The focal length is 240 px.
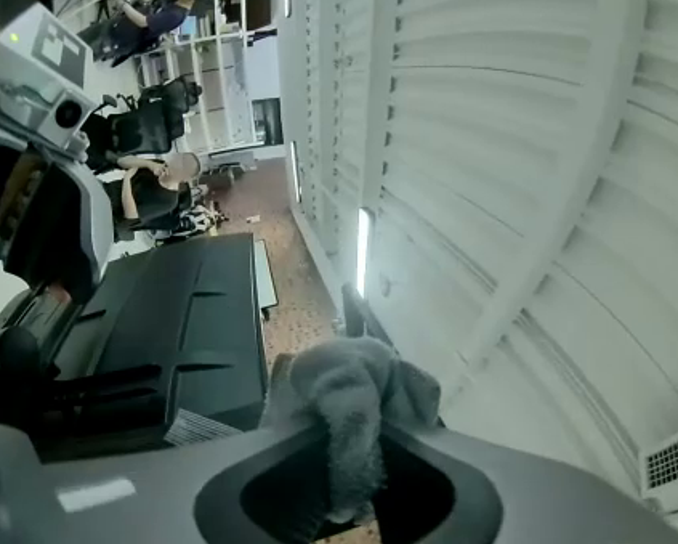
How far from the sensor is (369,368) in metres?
0.10

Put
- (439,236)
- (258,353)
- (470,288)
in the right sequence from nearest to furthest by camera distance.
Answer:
(258,353) < (470,288) < (439,236)

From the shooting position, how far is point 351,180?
3.14 meters

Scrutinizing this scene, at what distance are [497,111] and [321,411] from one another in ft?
5.01

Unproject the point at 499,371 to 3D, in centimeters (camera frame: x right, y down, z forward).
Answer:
(102.9, 62.9, 129.2)

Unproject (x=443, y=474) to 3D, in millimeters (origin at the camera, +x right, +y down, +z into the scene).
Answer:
(30, 59, 53)

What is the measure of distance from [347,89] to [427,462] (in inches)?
137.50

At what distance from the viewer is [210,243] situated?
0.57 m

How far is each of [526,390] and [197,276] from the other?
1.65 metres

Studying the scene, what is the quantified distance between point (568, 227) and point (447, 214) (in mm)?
866

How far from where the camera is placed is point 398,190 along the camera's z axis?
2132mm

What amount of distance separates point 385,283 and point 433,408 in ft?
6.00

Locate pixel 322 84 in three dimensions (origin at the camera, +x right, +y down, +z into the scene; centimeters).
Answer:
(-25.7, -264.2, 300.1)

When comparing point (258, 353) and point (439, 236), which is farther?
point (439, 236)

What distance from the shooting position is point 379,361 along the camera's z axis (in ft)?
0.34

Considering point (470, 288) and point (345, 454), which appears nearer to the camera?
point (345, 454)

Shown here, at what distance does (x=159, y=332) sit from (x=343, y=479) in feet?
1.13

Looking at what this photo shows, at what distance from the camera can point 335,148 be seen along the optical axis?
3.50 m

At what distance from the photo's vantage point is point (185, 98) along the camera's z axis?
2.62 m

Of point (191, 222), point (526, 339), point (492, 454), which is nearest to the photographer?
point (492, 454)

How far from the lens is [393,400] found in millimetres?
100

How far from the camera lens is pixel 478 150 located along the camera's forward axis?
47.30 inches
